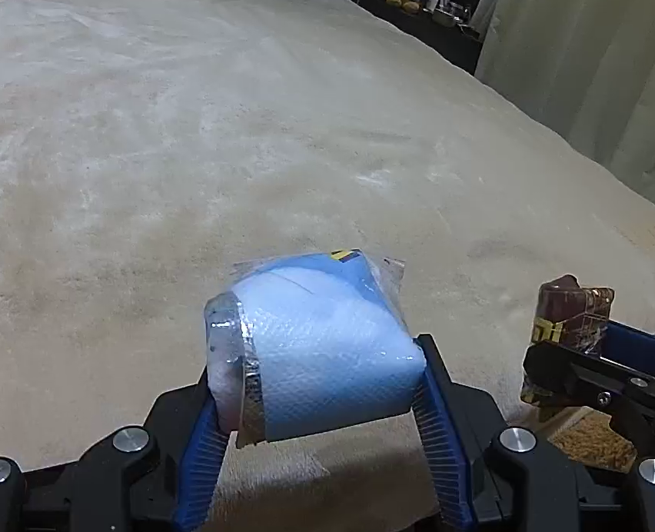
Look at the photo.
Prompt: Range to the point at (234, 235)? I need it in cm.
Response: It's 30.0 centimetres away.

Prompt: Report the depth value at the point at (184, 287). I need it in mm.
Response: 264 millimetres, roughly.

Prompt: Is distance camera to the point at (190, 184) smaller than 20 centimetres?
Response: no

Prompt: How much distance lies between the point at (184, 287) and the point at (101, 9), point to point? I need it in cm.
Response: Around 67.5 centimetres, point to point.

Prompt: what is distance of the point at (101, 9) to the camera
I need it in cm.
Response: Around 66.3 centimetres.

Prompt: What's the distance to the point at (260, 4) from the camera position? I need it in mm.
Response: Maybe 1088 millimetres.

